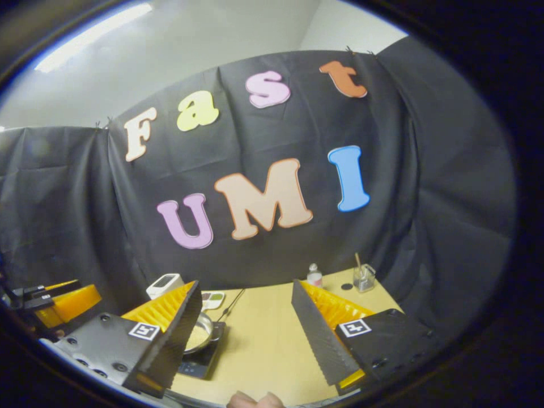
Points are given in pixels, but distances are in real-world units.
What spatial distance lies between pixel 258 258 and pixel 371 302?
0.567 meters

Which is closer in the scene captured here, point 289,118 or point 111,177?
point 289,118

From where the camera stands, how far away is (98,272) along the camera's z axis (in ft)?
1.729

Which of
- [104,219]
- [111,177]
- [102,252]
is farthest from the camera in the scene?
[111,177]

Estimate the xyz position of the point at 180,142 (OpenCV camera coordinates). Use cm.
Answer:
(-42.9, -34.3, 75.0)

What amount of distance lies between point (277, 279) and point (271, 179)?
0.559 meters

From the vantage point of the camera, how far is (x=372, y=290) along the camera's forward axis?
23.61 inches

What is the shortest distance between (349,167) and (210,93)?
758mm

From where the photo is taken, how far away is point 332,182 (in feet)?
2.470

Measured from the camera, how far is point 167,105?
725 mm

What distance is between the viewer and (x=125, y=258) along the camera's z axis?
2.631 ft

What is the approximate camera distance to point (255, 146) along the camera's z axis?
2.430 ft

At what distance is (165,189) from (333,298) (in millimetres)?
909

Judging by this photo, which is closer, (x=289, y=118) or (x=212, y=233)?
(x=289, y=118)

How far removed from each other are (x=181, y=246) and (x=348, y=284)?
0.854 m

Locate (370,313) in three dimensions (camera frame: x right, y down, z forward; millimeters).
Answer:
(64, 74, 81)

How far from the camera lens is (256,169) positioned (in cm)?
75.8

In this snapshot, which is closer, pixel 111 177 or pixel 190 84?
pixel 190 84

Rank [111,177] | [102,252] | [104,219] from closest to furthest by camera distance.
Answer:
[102,252] < [104,219] < [111,177]

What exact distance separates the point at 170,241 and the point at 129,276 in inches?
16.73

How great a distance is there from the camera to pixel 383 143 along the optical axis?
70.5cm

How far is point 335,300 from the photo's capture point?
0.341 feet

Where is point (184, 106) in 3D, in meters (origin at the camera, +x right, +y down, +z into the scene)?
(-0.416, -0.566, 0.712)
